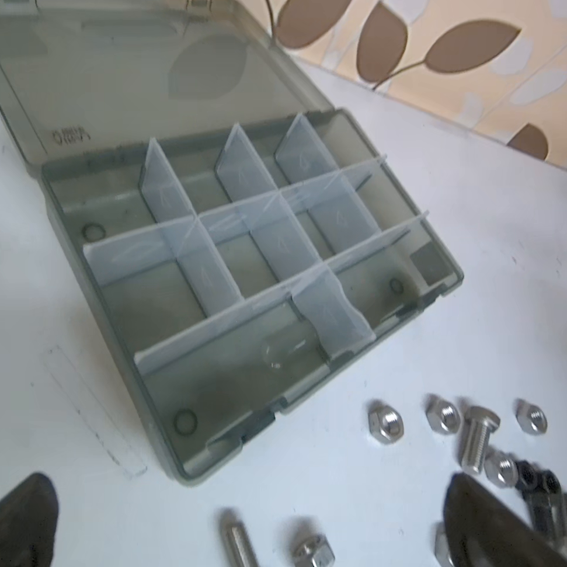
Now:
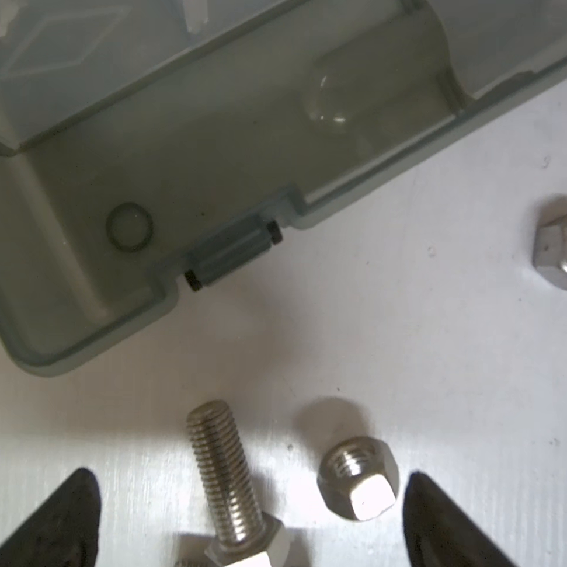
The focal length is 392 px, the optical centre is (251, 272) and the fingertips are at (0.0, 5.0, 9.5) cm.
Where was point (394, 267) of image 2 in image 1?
[313, 436]
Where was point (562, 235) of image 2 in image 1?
[378, 417]
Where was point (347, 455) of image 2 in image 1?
[305, 547]
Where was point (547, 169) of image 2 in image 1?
[366, 386]
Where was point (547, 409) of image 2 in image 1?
[393, 511]
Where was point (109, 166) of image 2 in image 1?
[176, 389]
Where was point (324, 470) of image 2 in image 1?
[294, 556]
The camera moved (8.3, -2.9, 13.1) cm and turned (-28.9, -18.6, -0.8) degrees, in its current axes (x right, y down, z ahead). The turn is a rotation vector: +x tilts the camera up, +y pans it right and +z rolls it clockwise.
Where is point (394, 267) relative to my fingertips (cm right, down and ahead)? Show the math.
Match in image 1: (313, 436)
Lens distortion: small
Corrected for the turn = (313, 436) rotated by (28.9, 18.6, 0.8) degrees = (446, 235)
Shift in x = 446 - 394 = 52 px
Pixels from centre = 446 - 251 = 195 px
Depth = (focal length · move right - pixels from centre · move ahead) / shift = (392 · 8.3 - 195 · 13.1) / 52 = (3253.6 - 2554.5) / 52 = 699.1 / 52 = 13.4 cm
Right of the camera = (x - centre x) · depth / focal length = (394 - 251) · 13.4 / 392 = 4.9 cm
Down from the camera = (y - centre y) · depth / focal length = (267 - 272) · 13.4 / 392 = -0.2 cm
Offset = (right, down, depth) - fingertips = (4.9, -0.2, 13.4) - (0.0, 5.0, 9.5) = (4.9, -5.2, 3.9) cm
Would the fingertips close on that exact spot? no
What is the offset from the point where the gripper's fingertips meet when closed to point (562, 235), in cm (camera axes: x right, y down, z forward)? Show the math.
Match in image 1: (378, 417)
Lens distortion: small, but non-square pixels can throw off triangulation
Estimated depth ≈ 13.0 cm
Right of the camera = (x - centre x) · depth / focal length = (562 - 251) · 13.0 / 392 = 10.3 cm
Down from the camera = (y - centre y) · depth / focal length = (235 - 272) · 13.0 / 392 = -1.2 cm
Offset = (right, down, depth) - fingertips = (10.3, -1.2, 13.0) - (0.0, 5.0, 9.5) = (10.3, -6.2, 3.5) cm
Would the fingertips close on that exact spot? no
